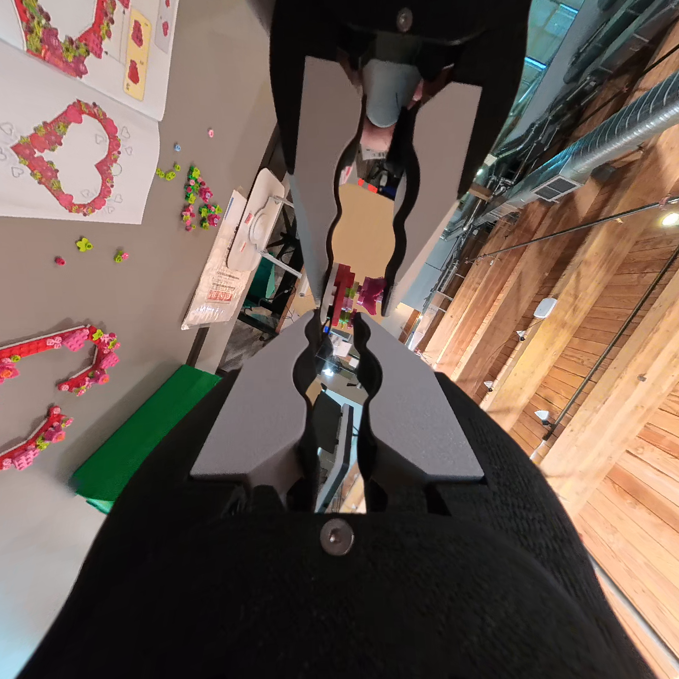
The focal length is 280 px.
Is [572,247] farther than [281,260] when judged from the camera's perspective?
Yes

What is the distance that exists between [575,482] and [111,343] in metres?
3.145

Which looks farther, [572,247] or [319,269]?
[572,247]

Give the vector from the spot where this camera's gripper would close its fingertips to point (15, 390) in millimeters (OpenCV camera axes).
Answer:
(-365, 71, 168)

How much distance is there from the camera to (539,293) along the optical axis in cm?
433.7

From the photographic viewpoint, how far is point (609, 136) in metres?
2.896

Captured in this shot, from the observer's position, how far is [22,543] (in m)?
0.443

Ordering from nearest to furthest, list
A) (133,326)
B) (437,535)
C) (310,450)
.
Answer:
(437,535) < (310,450) < (133,326)

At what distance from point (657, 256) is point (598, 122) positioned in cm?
312.9

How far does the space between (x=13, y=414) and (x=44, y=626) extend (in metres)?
0.763

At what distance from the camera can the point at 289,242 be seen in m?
2.694

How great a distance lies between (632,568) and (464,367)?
3.035m

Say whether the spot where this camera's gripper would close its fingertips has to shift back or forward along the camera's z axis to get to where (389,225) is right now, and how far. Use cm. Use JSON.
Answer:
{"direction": "forward", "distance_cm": 47.6}

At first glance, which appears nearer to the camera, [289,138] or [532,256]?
[289,138]

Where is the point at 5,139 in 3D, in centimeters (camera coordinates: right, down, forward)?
(-26.1, -15.7, 22.3)

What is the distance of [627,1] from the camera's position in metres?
4.316

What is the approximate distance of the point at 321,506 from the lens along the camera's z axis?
0.592m

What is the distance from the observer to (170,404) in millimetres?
586

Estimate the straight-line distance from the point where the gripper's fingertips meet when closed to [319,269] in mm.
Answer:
26

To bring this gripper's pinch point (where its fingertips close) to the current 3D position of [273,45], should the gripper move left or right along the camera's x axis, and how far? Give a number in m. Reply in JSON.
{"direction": "left", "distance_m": 0.025}

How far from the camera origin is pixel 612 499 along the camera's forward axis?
2.145 m

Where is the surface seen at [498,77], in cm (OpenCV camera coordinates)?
(6.1, -10.1, 11.0)

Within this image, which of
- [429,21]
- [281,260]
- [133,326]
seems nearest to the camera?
[429,21]

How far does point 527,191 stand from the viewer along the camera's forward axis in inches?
169.48

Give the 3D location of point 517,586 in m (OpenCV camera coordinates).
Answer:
(0.028, 0.038, 0.044)

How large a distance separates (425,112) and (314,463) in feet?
0.449

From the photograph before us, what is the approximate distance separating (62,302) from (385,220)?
55.5 cm
